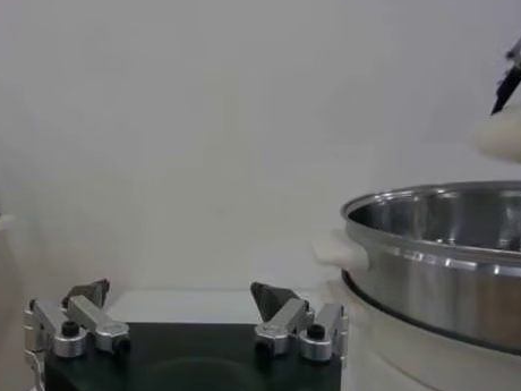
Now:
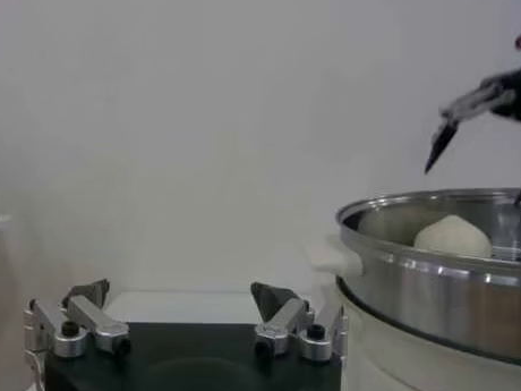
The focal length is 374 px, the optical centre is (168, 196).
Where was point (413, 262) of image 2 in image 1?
[420, 255]
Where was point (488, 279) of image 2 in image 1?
[497, 270]
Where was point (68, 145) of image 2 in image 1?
[71, 144]
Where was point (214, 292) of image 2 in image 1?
[219, 289]
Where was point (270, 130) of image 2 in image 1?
[273, 126]
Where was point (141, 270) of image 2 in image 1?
[145, 268]
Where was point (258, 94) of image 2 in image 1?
[261, 90]
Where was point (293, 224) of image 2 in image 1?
[298, 220]
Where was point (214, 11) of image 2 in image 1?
[216, 7]
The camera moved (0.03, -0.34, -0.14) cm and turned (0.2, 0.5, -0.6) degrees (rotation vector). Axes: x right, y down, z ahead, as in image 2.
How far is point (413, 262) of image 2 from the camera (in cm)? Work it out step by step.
Match in image 1: (420, 255)
Lens distortion: small
Corrected for the turn = (420, 255) rotated by (-0.2, -0.5, 0.6) degrees = (415, 259)
Shift in y = 259 − 262 = -3 px, too small to triangulate
Estimated depth ≈ 30.3 cm
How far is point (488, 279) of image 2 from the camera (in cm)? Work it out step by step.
Match in image 1: (497, 270)
Lens distortion: small
Corrected for the turn = (497, 270) rotated by (-0.2, -0.5, 0.6) degrees = (491, 274)
Shift in y = 274 − 279 = -5 px, too small to triangulate
Estimated depth ≈ 26.8 cm
